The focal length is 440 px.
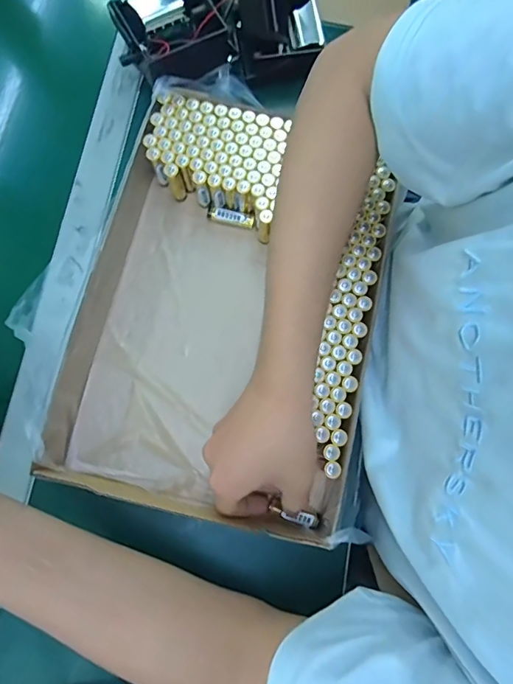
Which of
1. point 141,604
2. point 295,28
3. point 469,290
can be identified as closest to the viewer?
point 469,290

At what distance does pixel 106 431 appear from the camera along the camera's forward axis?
0.42 meters

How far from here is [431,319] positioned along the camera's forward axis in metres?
0.30

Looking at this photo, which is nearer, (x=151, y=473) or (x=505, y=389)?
(x=505, y=389)

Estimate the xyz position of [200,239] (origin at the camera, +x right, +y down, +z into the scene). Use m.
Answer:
(-0.058, -0.106, 0.457)

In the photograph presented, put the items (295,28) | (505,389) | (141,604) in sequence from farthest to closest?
(295,28) → (141,604) → (505,389)

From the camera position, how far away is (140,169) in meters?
0.47

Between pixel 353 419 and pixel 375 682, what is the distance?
18.1 cm

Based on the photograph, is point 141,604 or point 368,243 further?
point 368,243

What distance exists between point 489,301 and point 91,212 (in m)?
0.39

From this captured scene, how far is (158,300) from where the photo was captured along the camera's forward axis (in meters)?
0.44

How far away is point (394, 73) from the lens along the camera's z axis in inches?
10.79

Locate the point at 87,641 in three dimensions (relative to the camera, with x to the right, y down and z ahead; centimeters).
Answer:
(-11.6, 20.5, 30.2)

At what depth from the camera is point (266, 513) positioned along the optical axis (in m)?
0.39

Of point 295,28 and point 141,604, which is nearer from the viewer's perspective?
point 141,604

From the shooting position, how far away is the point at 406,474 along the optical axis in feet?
1.07

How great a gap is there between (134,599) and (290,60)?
52.7 cm

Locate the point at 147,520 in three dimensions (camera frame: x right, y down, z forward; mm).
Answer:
(-99, 162, 398)

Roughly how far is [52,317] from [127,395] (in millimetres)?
107

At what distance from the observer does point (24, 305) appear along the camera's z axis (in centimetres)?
43.9

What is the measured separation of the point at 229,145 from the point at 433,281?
24.6cm

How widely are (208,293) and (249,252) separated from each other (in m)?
0.06

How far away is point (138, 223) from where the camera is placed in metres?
0.46
